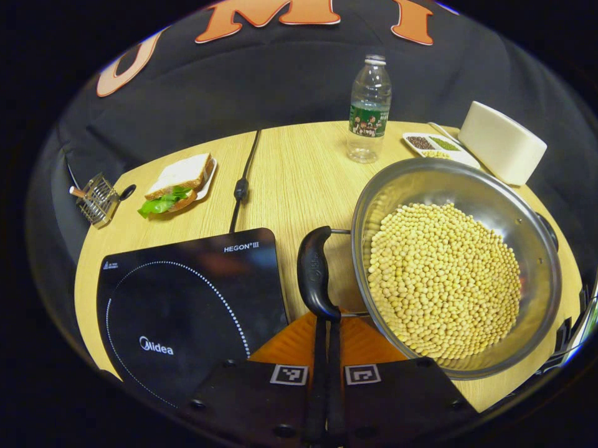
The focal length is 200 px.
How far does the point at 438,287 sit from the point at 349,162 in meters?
0.261

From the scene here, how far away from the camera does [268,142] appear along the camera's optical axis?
39.9 centimetres

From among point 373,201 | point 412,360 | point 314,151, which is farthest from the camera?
point 314,151

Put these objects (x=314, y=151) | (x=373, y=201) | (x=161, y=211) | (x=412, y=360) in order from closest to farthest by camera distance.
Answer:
(x=412, y=360), (x=373, y=201), (x=161, y=211), (x=314, y=151)

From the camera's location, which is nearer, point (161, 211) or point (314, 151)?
point (161, 211)

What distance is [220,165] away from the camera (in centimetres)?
35.7

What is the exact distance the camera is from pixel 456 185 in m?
0.194

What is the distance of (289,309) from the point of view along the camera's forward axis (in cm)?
17.8

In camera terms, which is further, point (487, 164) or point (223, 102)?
point (223, 102)

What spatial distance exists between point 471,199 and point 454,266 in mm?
113

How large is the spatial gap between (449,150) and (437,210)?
0.766 feet

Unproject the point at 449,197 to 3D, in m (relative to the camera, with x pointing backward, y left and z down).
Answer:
(-0.209, -0.199, -0.042)

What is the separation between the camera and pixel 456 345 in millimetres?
112

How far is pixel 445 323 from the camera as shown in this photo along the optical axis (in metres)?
0.133

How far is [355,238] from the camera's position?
13.4 cm

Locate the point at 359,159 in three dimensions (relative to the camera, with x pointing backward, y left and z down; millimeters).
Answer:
(-312, -100, -126)

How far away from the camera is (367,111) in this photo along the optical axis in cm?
23.8

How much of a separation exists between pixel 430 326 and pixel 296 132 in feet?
1.545

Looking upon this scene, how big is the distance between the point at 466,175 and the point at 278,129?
1.375 feet

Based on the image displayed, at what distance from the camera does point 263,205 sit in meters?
0.273

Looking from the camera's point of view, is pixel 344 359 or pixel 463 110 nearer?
pixel 344 359

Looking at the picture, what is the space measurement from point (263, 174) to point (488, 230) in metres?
0.362

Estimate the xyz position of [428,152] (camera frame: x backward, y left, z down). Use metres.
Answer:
(-0.304, -0.245, -0.161)
